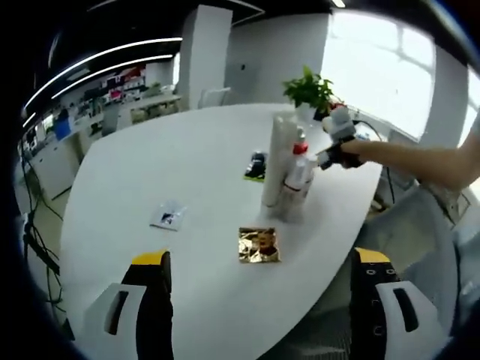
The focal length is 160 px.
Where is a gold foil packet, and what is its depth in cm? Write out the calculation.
Pixel: (259, 244)
Opposite edges: (238, 245), (277, 245)
Apparent span = 277 − 238 = 39 px
Actual span ≈ 6.1 cm
Depth = focal length × actual span ÷ apparent span = 160 × 6.1 ÷ 39 = 25.0 cm
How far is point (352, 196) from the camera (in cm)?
36.5
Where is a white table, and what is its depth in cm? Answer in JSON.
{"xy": [187, 157], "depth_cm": 44.0}
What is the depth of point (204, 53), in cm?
181.3
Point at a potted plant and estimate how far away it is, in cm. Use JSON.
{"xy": [309, 90], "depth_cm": 84.3}
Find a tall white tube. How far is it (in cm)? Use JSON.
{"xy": [277, 161], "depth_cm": 21.7}
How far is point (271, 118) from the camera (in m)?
0.923
